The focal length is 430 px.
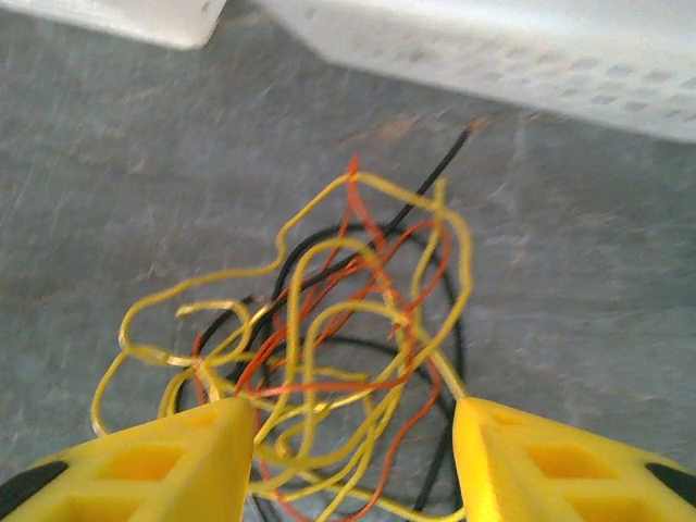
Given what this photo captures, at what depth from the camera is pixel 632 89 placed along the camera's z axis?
0.462 ft

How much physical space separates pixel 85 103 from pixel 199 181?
117 mm

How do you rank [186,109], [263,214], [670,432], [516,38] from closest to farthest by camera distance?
[516,38] < [670,432] < [263,214] < [186,109]

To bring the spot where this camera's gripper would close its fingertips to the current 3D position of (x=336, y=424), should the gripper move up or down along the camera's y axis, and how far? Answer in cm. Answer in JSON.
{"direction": "down", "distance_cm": 4.0}

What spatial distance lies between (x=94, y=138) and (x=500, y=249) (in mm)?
258

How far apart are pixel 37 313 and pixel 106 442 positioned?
0.233 metres

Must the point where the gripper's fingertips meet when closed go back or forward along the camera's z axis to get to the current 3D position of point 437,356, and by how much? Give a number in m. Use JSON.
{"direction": "forward", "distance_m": 0.089}

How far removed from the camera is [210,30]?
10.19 inches

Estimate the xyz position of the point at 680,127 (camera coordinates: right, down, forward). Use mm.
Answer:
(126, -50, 162)

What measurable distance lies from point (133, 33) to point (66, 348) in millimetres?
195

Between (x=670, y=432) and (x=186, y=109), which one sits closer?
(x=670, y=432)

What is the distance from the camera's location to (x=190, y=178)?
24.4 cm

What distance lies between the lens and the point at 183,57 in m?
0.268

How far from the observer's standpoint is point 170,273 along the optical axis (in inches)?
9.18

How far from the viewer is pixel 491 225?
19.3 cm

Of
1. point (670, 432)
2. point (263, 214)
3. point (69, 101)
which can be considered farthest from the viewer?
point (69, 101)

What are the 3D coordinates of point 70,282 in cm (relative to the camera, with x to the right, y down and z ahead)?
(-16.8, 1.5, 25.0)

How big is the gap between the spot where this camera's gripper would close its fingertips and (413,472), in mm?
104

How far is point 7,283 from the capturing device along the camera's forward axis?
0.264 metres

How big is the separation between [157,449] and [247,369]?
5.05 inches

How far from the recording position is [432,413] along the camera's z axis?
0.181 meters

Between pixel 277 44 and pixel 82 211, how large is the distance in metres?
0.158

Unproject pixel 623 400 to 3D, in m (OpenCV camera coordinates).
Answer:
(0.106, 0.056, 0.164)

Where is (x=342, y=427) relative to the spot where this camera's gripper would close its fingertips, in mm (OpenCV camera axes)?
(-5, 41, 97)

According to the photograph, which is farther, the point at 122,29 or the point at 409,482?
the point at 122,29

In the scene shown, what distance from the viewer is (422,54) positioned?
0.170 meters

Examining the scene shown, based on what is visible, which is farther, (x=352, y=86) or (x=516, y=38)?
(x=352, y=86)
